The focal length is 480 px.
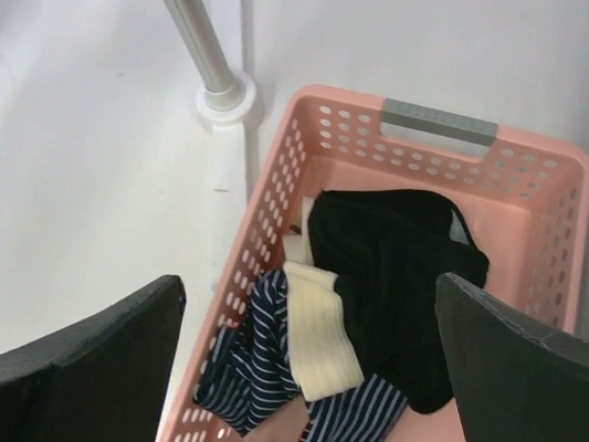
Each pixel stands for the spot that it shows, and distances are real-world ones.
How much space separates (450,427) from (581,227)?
163 millimetres

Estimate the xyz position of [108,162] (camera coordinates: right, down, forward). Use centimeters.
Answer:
(-16.6, -5.2, 43.4)

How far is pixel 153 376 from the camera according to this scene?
122mm

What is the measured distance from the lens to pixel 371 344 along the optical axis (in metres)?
0.272

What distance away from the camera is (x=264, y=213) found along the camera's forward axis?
1.099ft

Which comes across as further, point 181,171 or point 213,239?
point 181,171

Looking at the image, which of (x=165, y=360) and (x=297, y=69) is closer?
(x=165, y=360)

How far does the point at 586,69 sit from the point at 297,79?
0.264m

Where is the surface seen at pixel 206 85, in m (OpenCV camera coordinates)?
(-0.072, -0.111, 0.396)

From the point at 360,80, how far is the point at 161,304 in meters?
0.363

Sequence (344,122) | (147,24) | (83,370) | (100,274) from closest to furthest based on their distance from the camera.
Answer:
(83,370) < (344,122) < (100,274) < (147,24)

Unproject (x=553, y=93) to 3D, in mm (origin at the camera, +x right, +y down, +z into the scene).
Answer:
(232, -115, 420)

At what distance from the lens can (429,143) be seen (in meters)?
0.347

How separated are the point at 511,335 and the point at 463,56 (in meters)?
0.408

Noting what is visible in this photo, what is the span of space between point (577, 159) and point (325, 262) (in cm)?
17.9

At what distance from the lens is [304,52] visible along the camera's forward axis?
459mm

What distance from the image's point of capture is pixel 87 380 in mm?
88

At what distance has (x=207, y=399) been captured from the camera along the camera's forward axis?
0.954 feet

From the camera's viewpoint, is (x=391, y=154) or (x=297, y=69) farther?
(x=297, y=69)

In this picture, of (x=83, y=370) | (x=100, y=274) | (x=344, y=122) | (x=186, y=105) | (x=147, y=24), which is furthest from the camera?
(x=147, y=24)

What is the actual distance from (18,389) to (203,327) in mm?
229

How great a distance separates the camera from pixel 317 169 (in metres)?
0.406

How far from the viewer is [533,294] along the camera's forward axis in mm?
334
